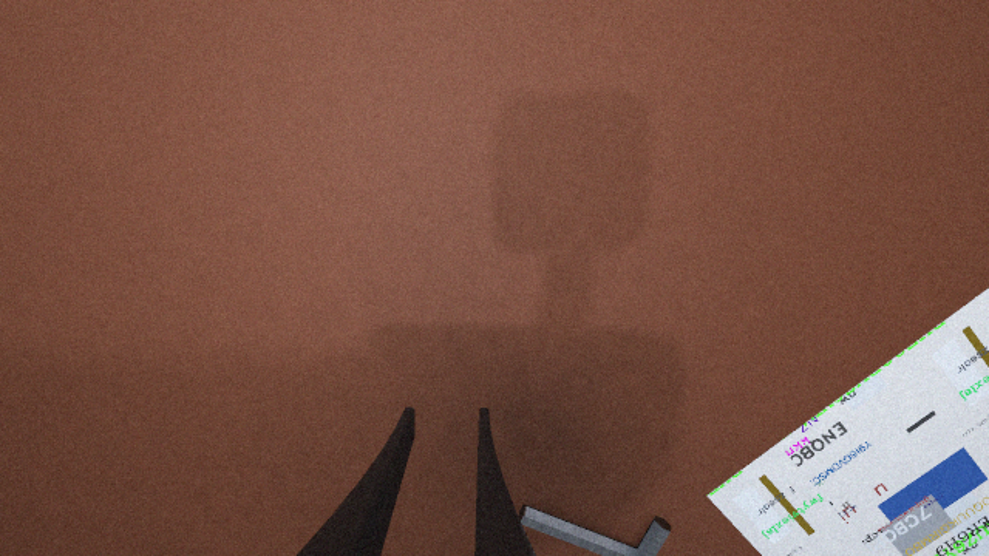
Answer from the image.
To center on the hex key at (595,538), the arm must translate right.
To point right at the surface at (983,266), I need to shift 217 millimeters right and 38 millimeters up.
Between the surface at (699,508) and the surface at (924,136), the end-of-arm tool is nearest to the surface at (699,508).
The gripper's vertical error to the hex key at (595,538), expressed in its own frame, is 87 millimeters down.
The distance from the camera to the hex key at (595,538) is 188 millimeters.
